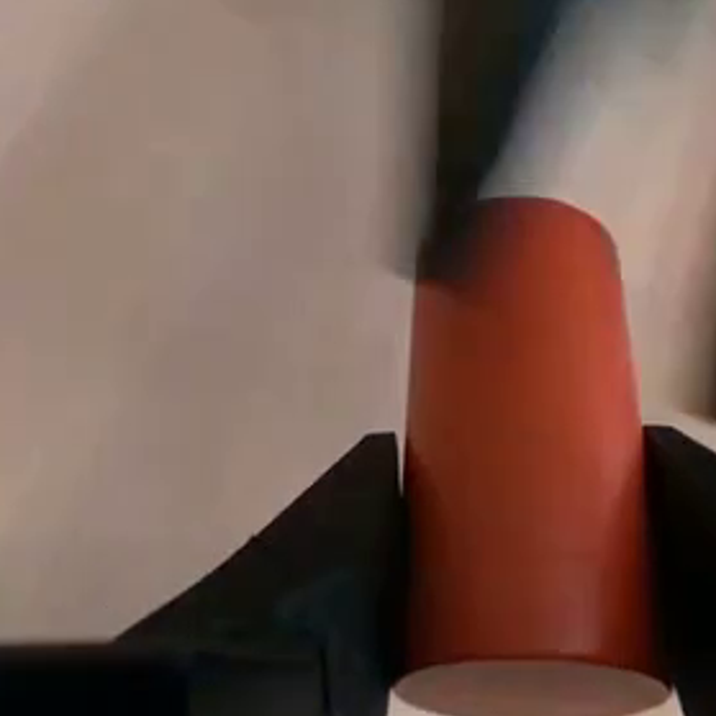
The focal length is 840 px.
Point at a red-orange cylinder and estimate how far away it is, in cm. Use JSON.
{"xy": [524, 463], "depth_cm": 8.9}
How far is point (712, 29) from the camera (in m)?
0.335
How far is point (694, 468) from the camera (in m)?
0.092
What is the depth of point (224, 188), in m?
0.243
